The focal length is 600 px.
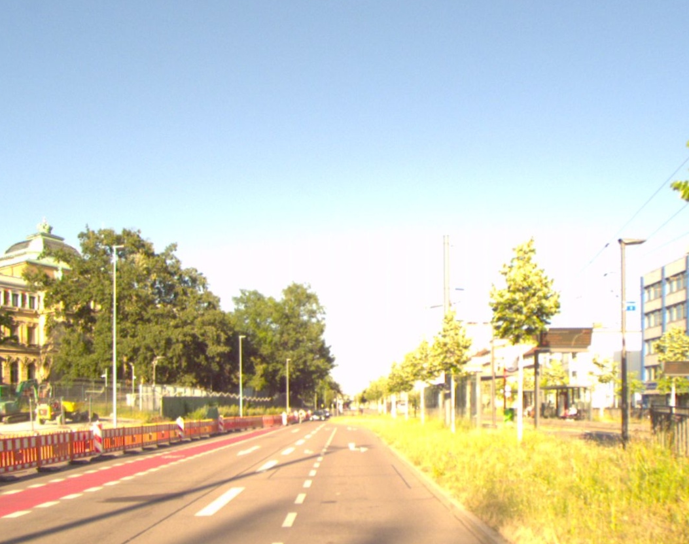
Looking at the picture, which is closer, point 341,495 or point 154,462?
point 341,495

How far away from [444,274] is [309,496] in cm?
2048

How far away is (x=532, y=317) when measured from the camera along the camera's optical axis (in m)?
15.3

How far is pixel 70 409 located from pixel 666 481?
40236mm

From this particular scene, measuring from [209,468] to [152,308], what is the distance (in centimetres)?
5624

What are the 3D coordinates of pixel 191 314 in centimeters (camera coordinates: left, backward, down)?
(1801, -7049, 510)

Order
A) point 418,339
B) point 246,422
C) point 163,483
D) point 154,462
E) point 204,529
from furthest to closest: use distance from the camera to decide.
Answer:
point 246,422 > point 418,339 > point 154,462 > point 163,483 > point 204,529

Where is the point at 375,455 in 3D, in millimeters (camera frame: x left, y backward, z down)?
(-1034, -18750, 5968)

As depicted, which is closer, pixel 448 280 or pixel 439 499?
pixel 439 499

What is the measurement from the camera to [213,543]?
22.9 ft

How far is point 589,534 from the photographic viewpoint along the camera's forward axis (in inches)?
251

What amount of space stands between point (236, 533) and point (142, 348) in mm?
62055

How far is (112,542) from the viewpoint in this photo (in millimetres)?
7150

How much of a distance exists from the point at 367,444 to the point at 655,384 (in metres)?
59.7

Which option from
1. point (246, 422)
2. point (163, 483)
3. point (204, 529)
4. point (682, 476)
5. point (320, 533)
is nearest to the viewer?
point (320, 533)

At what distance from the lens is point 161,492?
38.3 feet

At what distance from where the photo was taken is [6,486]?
537 inches

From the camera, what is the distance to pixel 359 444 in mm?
24430

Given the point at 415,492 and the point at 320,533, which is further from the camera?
the point at 415,492

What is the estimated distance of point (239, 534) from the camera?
24.1 ft

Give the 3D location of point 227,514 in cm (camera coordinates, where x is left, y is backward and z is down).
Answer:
(189, -891, 383)

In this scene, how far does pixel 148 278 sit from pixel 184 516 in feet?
208

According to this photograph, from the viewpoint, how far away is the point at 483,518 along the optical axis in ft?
24.3
